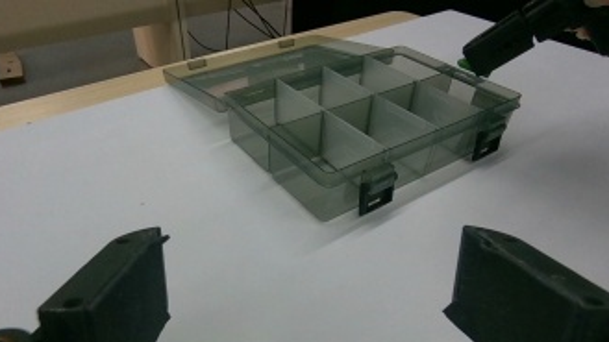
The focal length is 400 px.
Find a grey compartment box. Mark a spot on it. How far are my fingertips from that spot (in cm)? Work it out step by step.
Where the fingertips would meet: at (315, 245), depth ≈ 11.2 cm
Grey compartment box: at (330, 128), depth ≈ 28.7 cm
Forward = object depth - fingertip depth = 28.7 - 11.2 = 17.5 cm
Right of the fingertips ≈ 2.7 cm
Down from the fingertips ≈ -7.3 cm
Distance = √(forward² + right² + down²) = √(17.5² + 2.7² + (-7.3)²) = 19.2 cm
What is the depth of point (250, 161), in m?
0.313
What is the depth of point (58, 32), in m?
1.432
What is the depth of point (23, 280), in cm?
22.6
